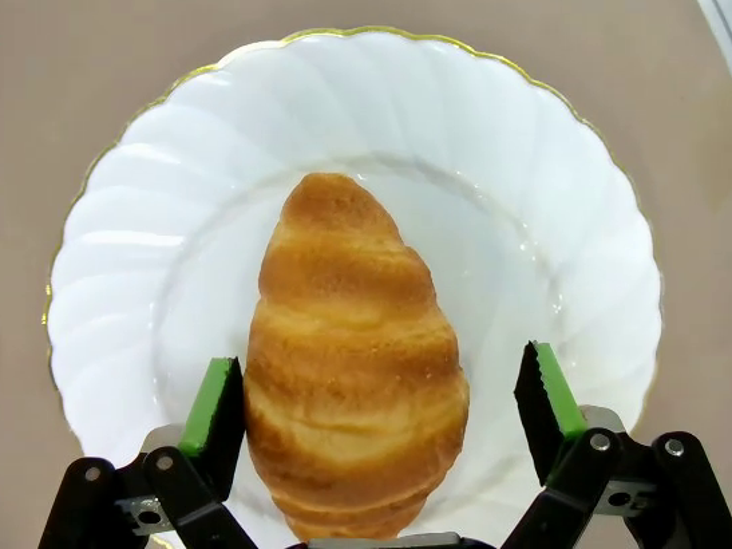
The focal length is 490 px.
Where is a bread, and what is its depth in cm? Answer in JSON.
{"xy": [356, 388], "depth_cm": 11.9}
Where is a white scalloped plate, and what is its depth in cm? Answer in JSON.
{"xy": [497, 181], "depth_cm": 14.8}
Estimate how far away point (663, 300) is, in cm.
17.1
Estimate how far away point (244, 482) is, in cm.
16.9
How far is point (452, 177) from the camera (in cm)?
14.8
